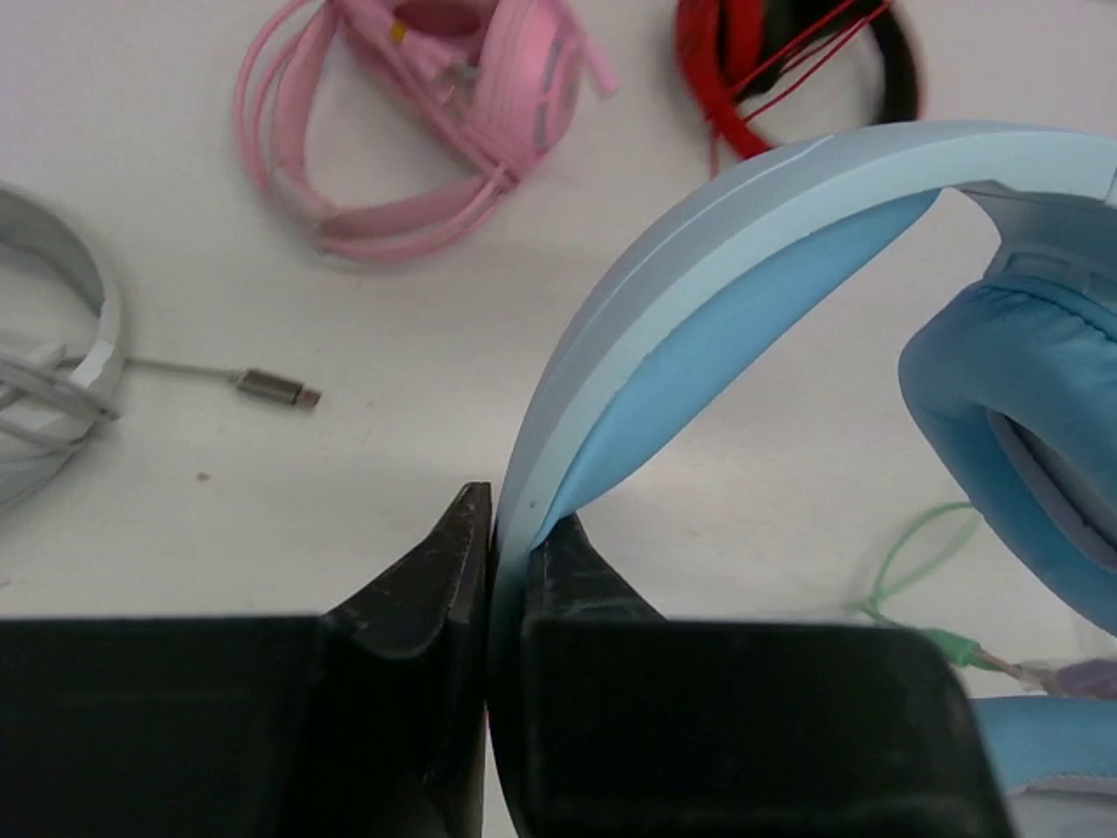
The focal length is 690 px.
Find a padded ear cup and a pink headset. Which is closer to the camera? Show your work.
Padded ear cup: at (1009, 374), depth ≈ 13.6 cm
Pink headset: at (486, 68), depth ≈ 37.9 cm
Compare the depths: 13.6 < 37.9
Answer: padded ear cup
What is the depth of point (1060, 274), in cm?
12.9
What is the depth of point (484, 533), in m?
0.113
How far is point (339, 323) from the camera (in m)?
0.434
